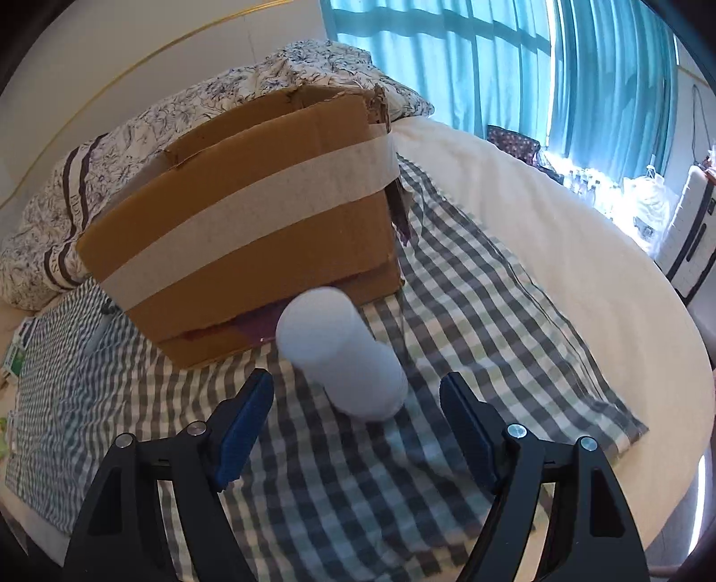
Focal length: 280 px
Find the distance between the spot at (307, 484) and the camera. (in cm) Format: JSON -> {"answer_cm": 14.0}
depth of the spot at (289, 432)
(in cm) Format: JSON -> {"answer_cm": 16.7}
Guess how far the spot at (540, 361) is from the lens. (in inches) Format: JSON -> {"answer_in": 6.1}
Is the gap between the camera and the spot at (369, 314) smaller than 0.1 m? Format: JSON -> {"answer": false}
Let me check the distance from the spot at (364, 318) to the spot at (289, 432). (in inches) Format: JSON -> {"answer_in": 3.9}
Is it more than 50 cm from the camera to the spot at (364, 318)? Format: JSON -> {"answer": false}
